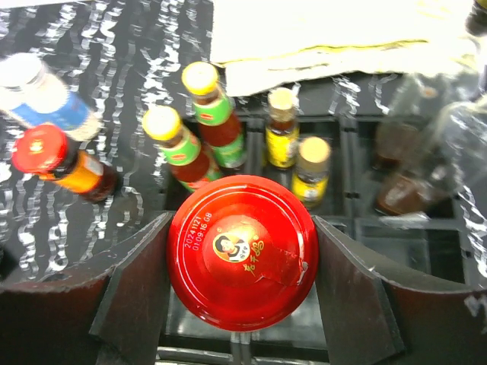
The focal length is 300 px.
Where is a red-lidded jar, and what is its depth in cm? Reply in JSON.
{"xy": [242, 239], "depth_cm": 11.5}
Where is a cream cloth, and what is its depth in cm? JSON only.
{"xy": [269, 43], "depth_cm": 52.2}
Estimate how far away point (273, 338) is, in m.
0.378
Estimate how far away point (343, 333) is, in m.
0.093
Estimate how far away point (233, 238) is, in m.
0.116
